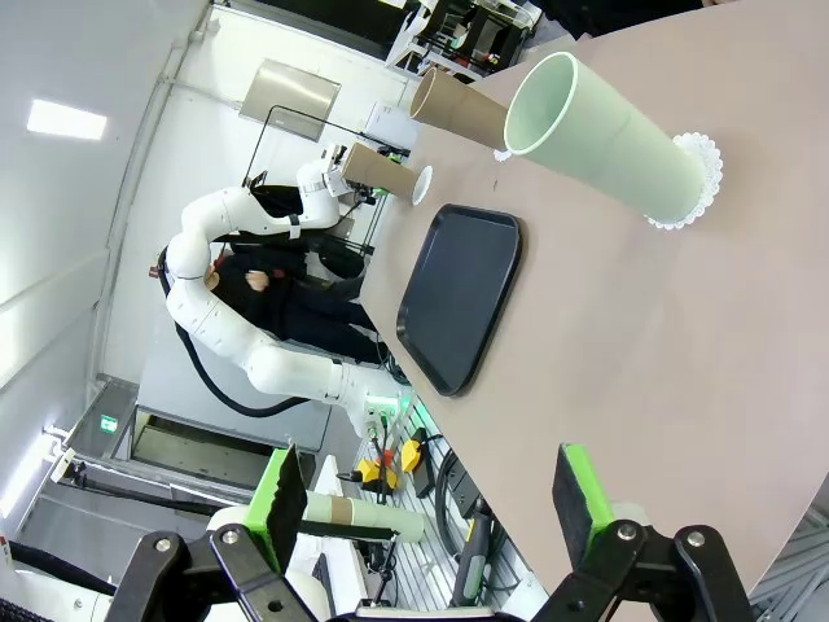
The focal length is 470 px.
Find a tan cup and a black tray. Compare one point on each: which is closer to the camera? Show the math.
Tan cup: at (444, 104), depth ≈ 61.3 cm
Black tray: at (468, 262), depth ≈ 70.9 cm
Comparison: 61.3 < 70.9
Answer: tan cup
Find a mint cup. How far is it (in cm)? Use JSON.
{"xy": [571, 123], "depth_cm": 27.6}
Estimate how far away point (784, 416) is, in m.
0.228
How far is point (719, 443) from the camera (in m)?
0.270
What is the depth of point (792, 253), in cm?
24.6
